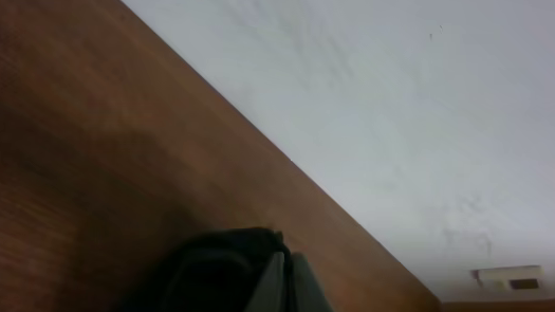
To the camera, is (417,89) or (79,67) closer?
(79,67)

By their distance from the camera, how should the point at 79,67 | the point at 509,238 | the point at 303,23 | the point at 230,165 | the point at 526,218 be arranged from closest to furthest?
the point at 79,67, the point at 303,23, the point at 230,165, the point at 526,218, the point at 509,238

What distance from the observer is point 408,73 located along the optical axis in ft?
1.118

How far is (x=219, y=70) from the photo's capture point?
1.219ft

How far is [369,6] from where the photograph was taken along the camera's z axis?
0.290 metres

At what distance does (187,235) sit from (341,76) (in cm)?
21.9

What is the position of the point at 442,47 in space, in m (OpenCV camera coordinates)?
(0.154, -0.102, 0.311)

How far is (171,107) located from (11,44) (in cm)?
13.1

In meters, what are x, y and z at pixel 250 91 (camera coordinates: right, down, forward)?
(-0.031, -0.074, 0.392)

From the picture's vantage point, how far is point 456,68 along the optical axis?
327 millimetres

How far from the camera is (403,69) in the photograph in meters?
0.337

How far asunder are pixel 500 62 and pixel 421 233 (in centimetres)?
39.8

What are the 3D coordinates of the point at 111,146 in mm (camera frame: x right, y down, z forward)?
(-131, -8, 277)

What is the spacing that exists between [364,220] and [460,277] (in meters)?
0.369

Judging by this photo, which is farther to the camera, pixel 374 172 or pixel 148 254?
pixel 374 172

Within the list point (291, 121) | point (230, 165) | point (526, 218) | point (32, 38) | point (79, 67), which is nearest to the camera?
point (32, 38)

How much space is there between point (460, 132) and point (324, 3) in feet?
0.761

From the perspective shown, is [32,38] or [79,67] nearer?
[32,38]

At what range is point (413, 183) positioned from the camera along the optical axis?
0.501 m

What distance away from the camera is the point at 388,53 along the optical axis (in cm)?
32.4

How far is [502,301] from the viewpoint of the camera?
2.953 feet

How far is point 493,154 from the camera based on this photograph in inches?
16.65

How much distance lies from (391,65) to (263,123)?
0.171 meters
